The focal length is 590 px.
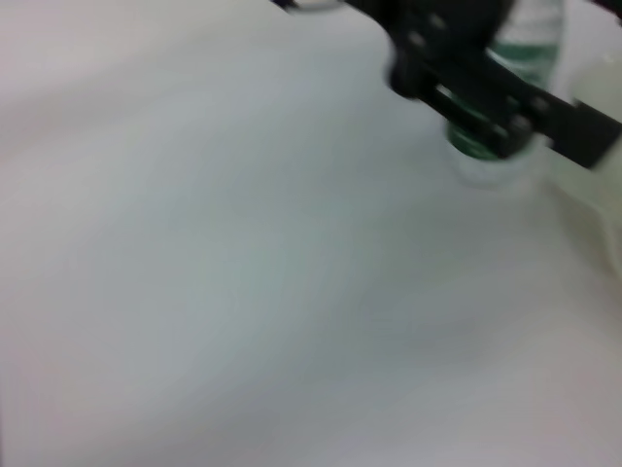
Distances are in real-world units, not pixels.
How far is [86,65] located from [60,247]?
0.576ft

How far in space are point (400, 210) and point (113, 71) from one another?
0.897 ft

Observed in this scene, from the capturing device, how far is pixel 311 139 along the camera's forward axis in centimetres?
42.7

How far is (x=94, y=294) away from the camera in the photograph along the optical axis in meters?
0.39

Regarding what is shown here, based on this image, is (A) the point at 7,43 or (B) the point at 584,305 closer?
(B) the point at 584,305

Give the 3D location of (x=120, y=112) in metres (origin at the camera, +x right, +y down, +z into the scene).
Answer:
(-0.155, -0.096, 0.467)

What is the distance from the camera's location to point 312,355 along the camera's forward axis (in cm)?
34.8

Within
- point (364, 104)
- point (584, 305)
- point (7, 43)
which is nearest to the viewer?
point (584, 305)

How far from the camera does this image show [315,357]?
347 mm

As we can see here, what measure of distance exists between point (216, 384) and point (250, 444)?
0.132 feet

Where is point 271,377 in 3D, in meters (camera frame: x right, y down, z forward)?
(-0.027, 0.083, 0.344)

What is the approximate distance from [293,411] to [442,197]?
0.547 ft

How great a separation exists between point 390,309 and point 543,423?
0.10 m

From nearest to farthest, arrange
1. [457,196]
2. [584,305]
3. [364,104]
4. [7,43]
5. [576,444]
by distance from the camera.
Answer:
[576,444], [584,305], [457,196], [364,104], [7,43]

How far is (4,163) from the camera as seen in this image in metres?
0.46

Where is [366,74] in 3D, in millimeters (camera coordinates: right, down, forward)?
(38, -124, 455)

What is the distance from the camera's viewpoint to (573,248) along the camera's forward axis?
361 millimetres

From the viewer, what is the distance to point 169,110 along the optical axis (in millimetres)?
462

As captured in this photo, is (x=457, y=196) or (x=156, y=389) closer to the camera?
(x=156, y=389)

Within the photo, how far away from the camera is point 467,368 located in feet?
1.09

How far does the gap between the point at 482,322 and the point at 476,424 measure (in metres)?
0.06

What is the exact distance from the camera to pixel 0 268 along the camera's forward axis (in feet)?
1.33
